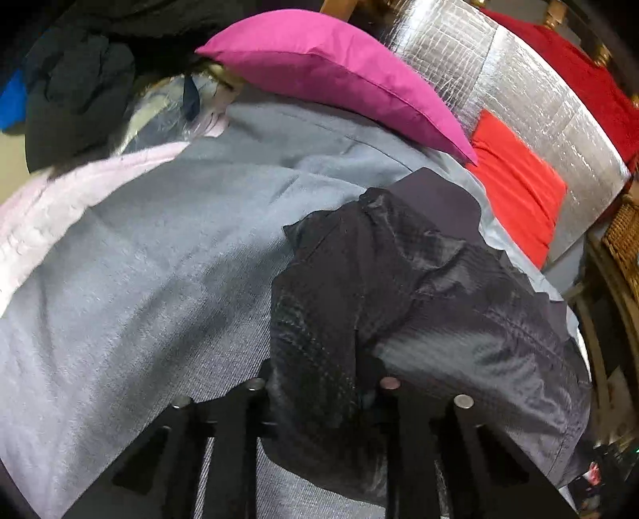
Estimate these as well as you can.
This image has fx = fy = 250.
Question: Which is closer: the pink pillow at x=336, y=76, the grey blanket at x=140, y=280?
Answer: the grey blanket

Question: depth from camera for the point at x=254, y=209
Use cm. Round it.
Answer: about 22 centimeters

Question: Determine whether the red cushion at x=519, y=180 or the point at x=334, y=314 is closer to the camera.
Answer: the point at x=334, y=314

Question: The grey blanket at x=140, y=280 is how far from the point at x=137, y=222, in cm? Round it.
Answer: about 7 centimeters

